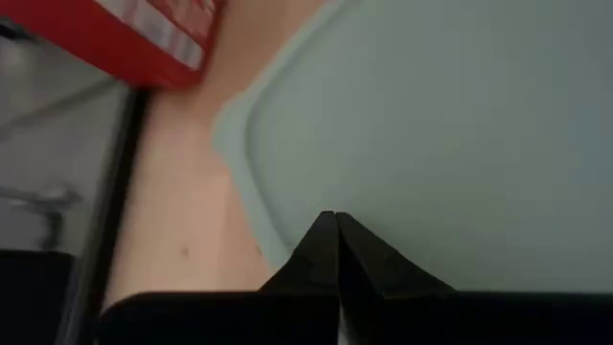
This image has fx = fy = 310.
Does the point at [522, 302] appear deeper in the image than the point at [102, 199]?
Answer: No
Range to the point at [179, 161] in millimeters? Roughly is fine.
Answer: 274
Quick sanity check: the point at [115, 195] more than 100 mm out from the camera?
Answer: Yes
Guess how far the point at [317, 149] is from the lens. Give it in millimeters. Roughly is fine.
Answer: 196
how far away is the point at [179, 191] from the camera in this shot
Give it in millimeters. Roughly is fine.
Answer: 262
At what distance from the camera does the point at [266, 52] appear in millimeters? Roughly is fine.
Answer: 258
